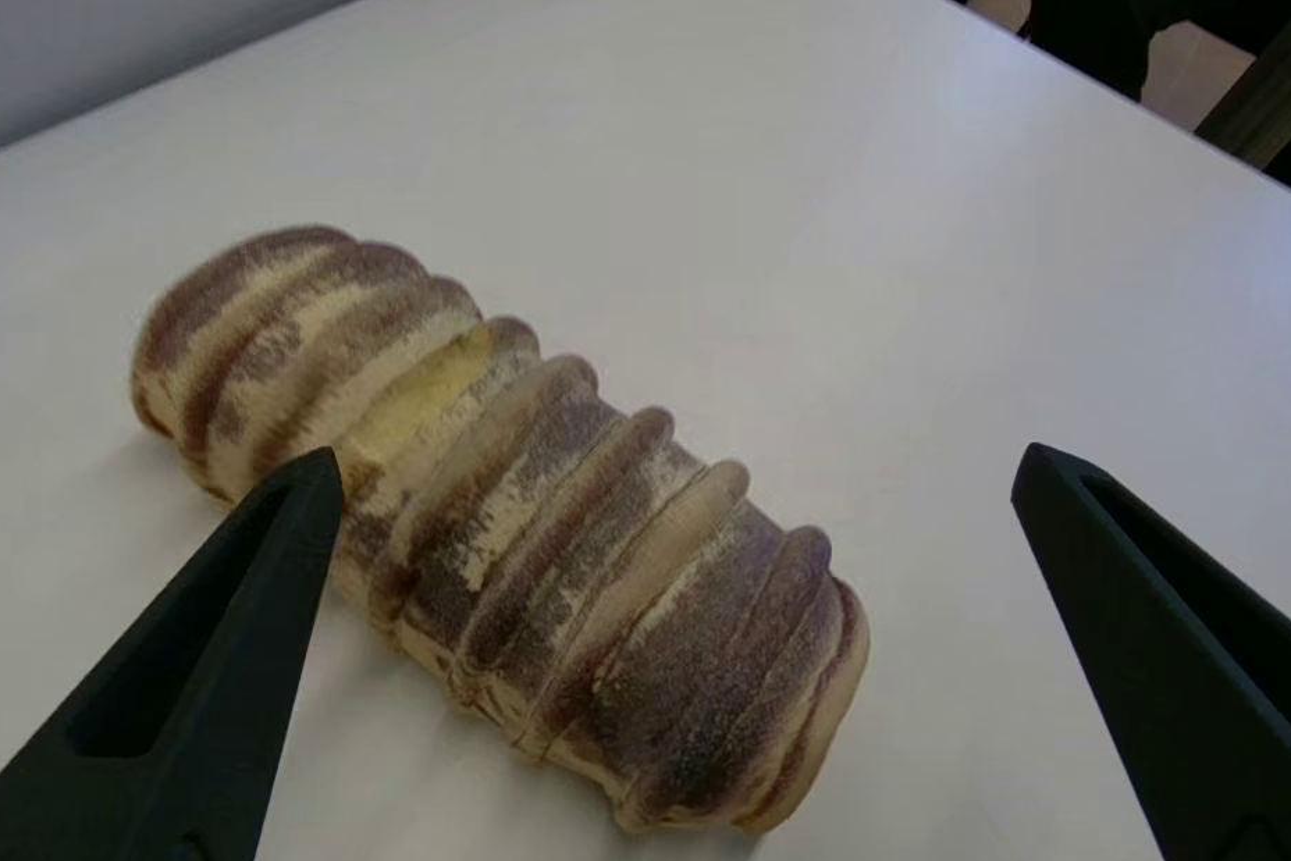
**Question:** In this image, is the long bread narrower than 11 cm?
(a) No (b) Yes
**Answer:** b

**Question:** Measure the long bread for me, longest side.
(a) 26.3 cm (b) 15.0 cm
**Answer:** b

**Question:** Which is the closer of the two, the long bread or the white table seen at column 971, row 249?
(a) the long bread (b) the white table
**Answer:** a

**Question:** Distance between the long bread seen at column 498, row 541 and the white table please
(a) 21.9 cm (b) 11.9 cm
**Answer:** a

